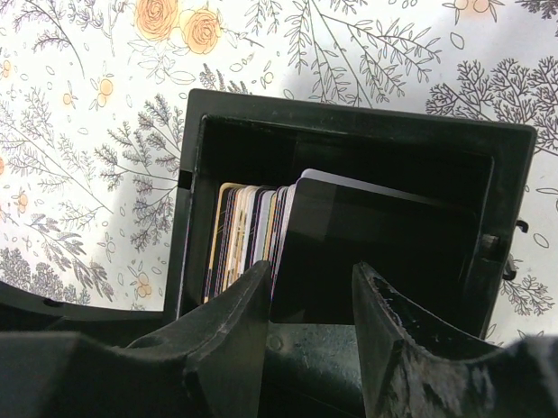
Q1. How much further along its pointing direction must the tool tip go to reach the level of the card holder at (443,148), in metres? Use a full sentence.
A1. The approach depth from the fingertips to the card holder at (443,148) is about 0.011 m.

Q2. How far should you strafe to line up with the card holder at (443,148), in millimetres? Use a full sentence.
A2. The left/right displacement of the card holder at (443,148) relative to the tool tip is 40 mm right.

